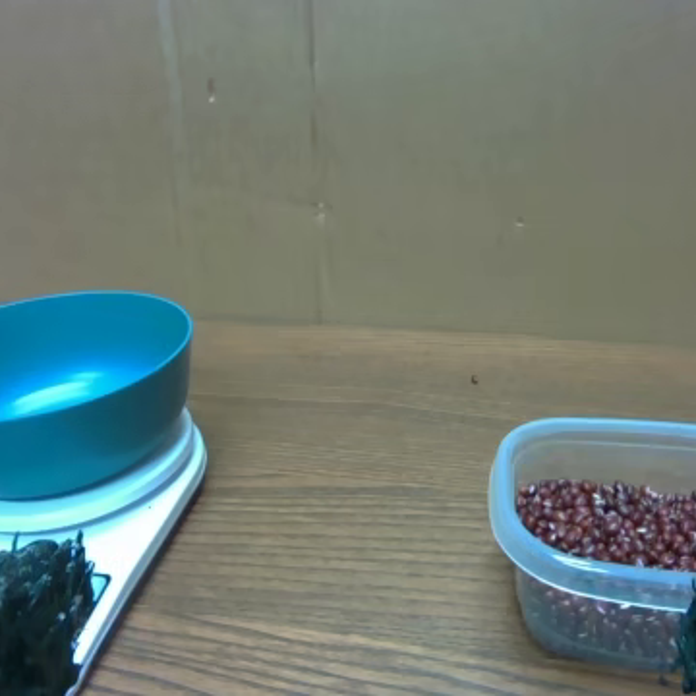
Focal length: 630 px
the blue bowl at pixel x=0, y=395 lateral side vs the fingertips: left
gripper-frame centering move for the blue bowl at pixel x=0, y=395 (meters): left by 0.261, down by 0.127
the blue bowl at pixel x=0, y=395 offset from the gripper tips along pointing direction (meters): 0.283
